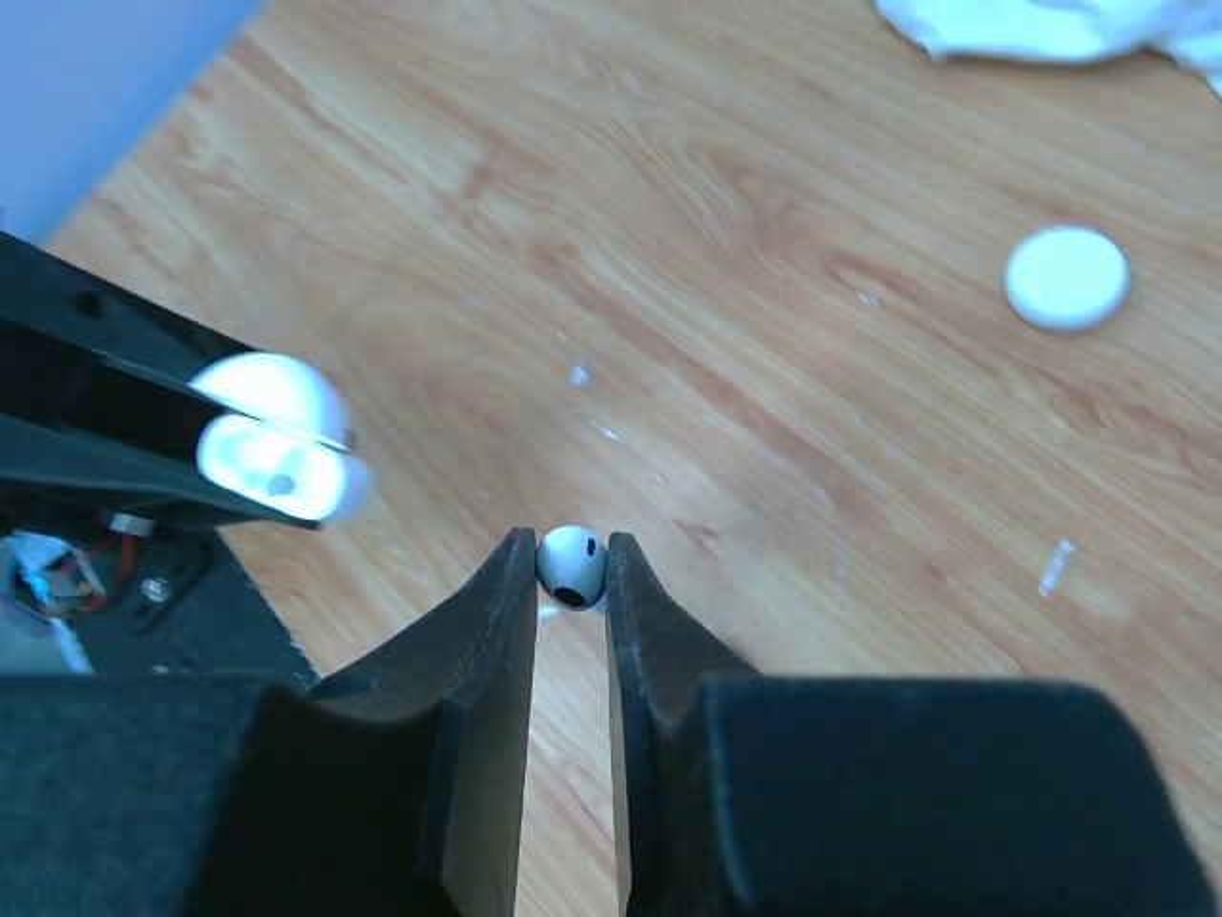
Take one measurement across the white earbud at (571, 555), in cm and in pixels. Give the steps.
Physical size ≈ 1.5 cm
Edge pixels: (571, 526), (571, 608)
Size in pixels = 608 − 526 = 82 px
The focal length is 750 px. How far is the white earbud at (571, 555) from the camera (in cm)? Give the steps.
Distance from the camera = focal length × physical size ÷ size in pixels = 750 × 1.5 ÷ 82 = 13.7 cm
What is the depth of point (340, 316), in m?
0.495
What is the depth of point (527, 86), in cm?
50.4
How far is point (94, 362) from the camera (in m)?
0.234
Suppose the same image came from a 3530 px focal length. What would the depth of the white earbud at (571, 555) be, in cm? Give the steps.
Distance from the camera = focal length × physical size ÷ size in pixels = 3530 × 1.5 ÷ 82 = 64.6 cm
